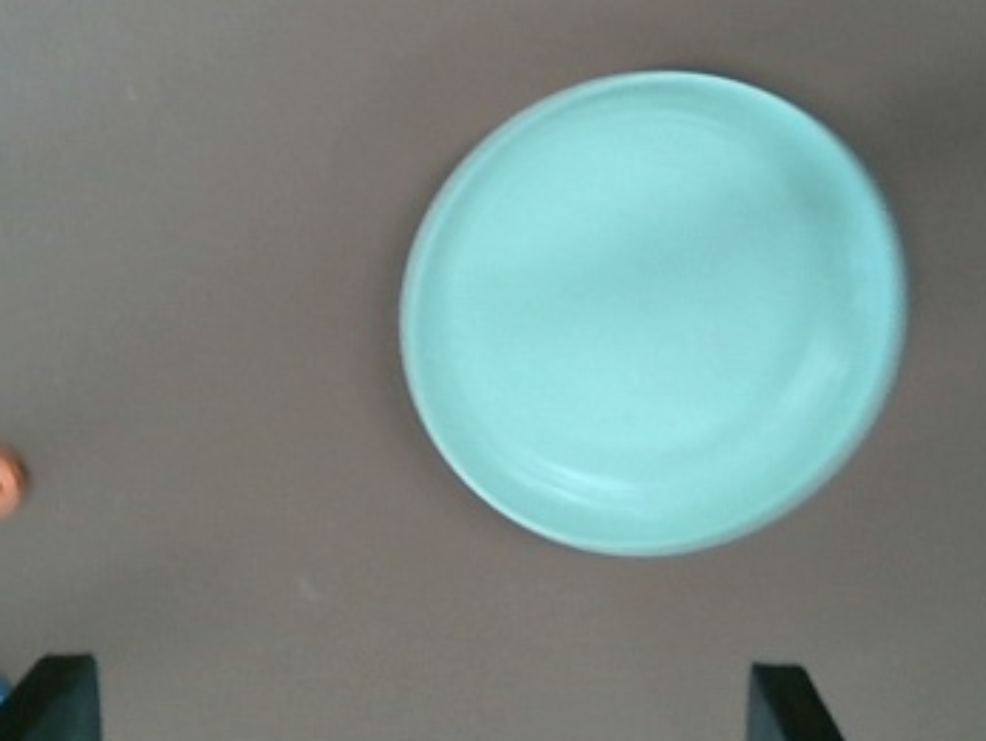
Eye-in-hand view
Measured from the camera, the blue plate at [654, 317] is forty-five centimetres away.
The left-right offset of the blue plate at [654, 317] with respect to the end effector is seven centimetres to the right.
